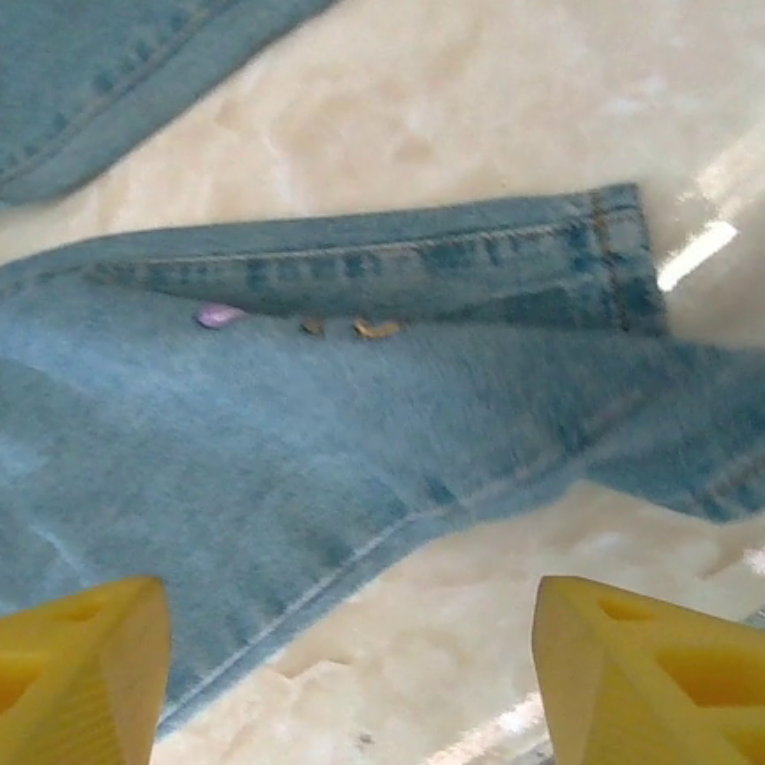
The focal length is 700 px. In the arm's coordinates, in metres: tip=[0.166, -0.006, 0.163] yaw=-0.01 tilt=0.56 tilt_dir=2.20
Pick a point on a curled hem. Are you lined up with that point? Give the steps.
Curled hem: pixel (735, 430)
Where the gripper would land: (498, 454)
Gap right in the picture ~ 0.069 m
Gap up in the picture ~ 0.010 m
Picture right, in the arm's axes = (cos(yaw), sin(yaw)) = (cos(-0.01), sin(-0.01)) = (1.000, -0.010)
Picture up, in the arm's axes = (-sin(yaw), cos(yaw)) = (0.010, 1.000)
Move = gap right * picture right + gap up * picture up = 0.069 * (1.000, -0.010) + 0.010 * (0.010, 1.000) = (0.069, 0.009) m
New position = tip + move = (0.166, -0.006) + (0.069, 0.009) = (0.235, 0.003) m
Length of the move = sqrt(0.069**2 + 0.009**2) = 0.070 m
Lined up (within 0.02 m)? 0.070 >= 0.02, so no
